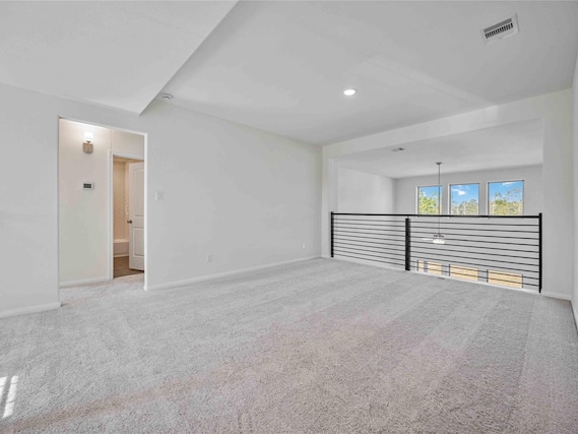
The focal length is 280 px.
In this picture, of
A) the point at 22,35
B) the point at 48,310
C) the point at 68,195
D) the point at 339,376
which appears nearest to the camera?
the point at 339,376

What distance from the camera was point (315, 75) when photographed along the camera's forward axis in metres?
3.02

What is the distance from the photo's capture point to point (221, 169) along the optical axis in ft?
14.7

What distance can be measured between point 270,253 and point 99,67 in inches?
142

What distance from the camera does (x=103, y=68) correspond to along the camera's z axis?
253 centimetres

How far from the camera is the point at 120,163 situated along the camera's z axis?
629cm

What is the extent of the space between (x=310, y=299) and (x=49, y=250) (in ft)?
9.46

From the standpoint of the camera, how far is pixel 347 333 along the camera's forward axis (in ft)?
7.68

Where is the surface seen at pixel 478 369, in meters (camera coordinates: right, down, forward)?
(1.25, 1.00, 1.78)

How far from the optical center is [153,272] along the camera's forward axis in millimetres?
3769

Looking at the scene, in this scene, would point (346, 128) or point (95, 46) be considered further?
point (346, 128)

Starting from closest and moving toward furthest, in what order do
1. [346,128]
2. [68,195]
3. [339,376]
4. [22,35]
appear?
[339,376], [22,35], [68,195], [346,128]

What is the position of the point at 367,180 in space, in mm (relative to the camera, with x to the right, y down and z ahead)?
(2683, -1240, 9391)

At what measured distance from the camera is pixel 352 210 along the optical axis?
8837 millimetres

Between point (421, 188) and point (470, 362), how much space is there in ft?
30.5

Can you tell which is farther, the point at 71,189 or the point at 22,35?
the point at 71,189

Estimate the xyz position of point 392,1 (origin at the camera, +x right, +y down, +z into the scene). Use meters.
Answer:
(0.73, -1.51, 1.93)

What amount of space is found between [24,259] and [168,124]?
2206 mm

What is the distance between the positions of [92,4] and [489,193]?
33.0 ft

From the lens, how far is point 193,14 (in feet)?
6.12

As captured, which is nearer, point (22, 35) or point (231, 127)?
point (22, 35)

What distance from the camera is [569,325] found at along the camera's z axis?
94.8 inches

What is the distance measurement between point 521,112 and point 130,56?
4504mm
